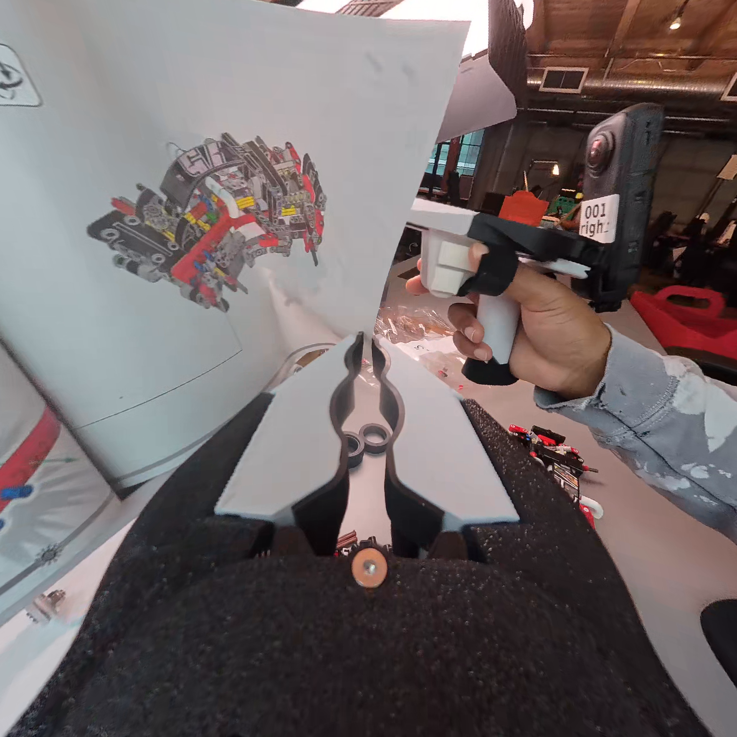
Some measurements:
**How much distance separates the camera from pixel (258, 298)?**
The distance between the lens and pixel (258, 298) is 178 millimetres.

**How far do you reckon pixel (212, 261) is from pixel (181, 92)?**
Pixel (181, 92) lies at a distance from pixel (212, 261) of about 66 millimetres.

**Compute the depth difference, pixel (626, 90) minus pixel (195, 10).**
Taking pixel (195, 10) as the reference, pixel (626, 90) is farther away by 4859 millimetres.

**Judging by depth only, is pixel (63, 431) nearer to the viewer than pixel (503, 357)?**
Yep

